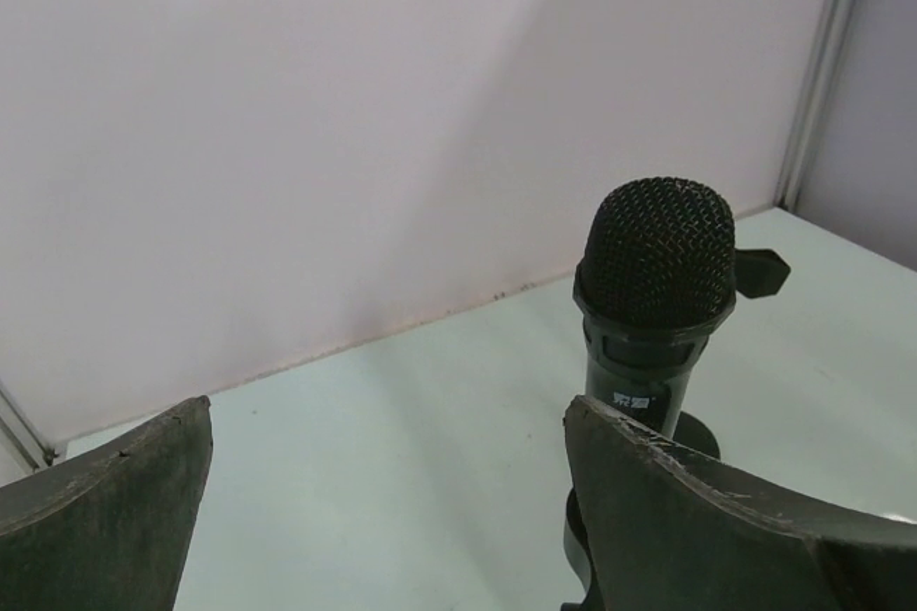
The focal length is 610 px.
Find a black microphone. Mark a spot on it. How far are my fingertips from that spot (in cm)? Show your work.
Where the fingertips would meet: pixel (387, 414), depth ≈ 14.9 cm
Black microphone: pixel (655, 272), depth ≈ 18.1 cm
Ahead = object depth − fingertip depth = 18.1 − 14.9 = 3.2 cm
Right of the fingertips ≈ 8.0 cm
Down from the fingertips ≈ -3.9 cm
Straight-line distance = √(ahead² + right² + down²) = √(3.2² + 8.0² + (-3.9)²) = 9.5 cm
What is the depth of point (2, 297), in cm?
66.4
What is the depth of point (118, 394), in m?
0.777
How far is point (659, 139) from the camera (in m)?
0.842
